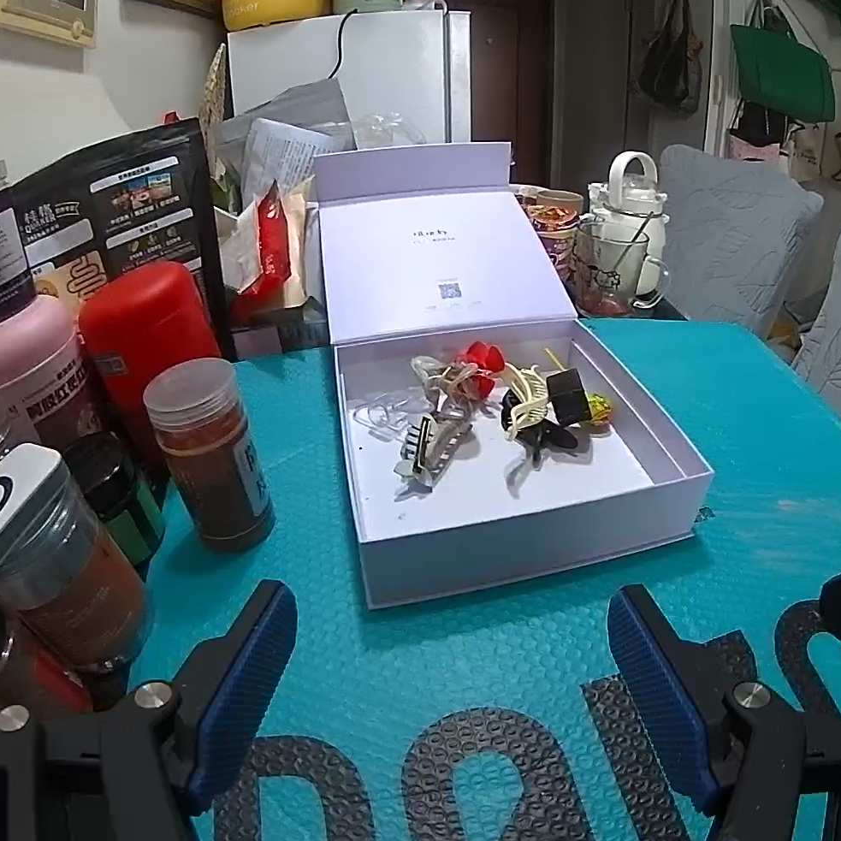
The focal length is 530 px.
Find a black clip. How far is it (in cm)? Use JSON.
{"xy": [547, 439], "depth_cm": 40.5}
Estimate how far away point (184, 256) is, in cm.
41.4
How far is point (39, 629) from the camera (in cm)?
21.4
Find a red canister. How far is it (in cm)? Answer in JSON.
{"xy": [150, 358], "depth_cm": 33.4}
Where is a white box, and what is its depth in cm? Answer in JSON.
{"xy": [535, 546], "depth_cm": 29.6}
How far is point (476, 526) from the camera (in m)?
0.276
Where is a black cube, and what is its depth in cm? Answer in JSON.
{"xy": [568, 393], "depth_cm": 37.6}
